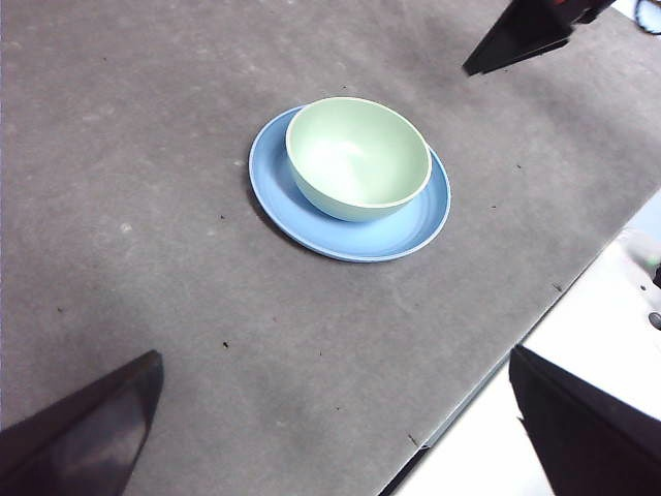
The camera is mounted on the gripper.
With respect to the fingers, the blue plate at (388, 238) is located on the right.
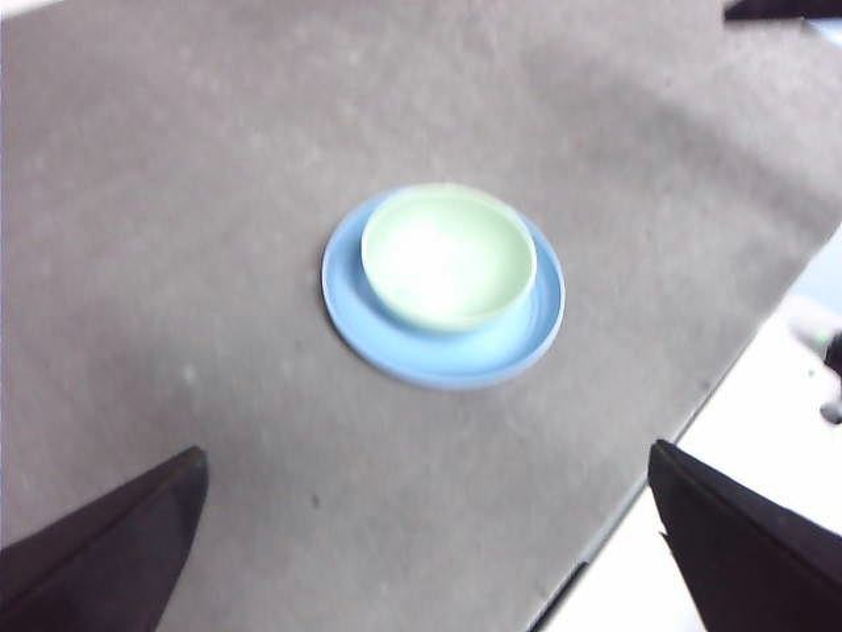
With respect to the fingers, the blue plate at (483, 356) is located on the right.
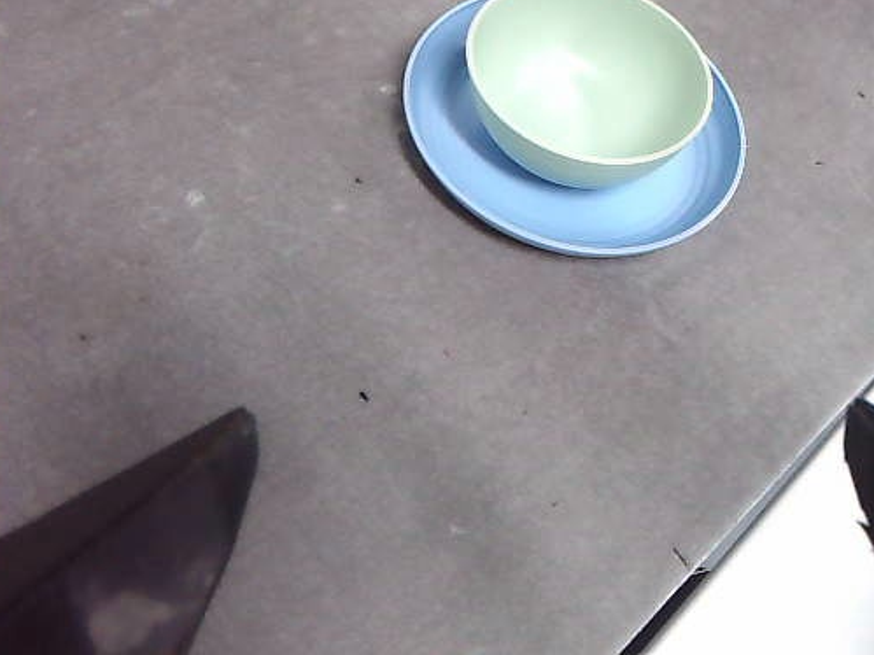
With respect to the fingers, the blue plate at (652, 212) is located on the right.
